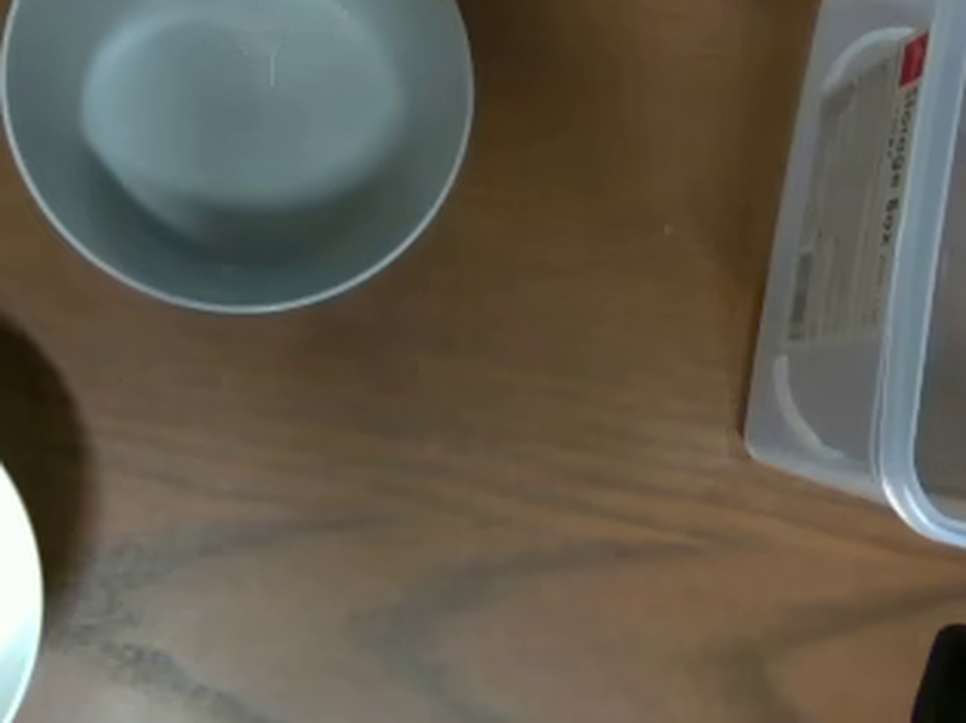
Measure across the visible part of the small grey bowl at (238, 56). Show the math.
Actual size ≈ 12.1 cm
Edges: (1, 84), (472, 84)
Size in pixels = 472 - 1 = 471 px
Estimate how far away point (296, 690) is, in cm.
29.3
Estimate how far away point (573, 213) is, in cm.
31.5
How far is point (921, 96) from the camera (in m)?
0.223
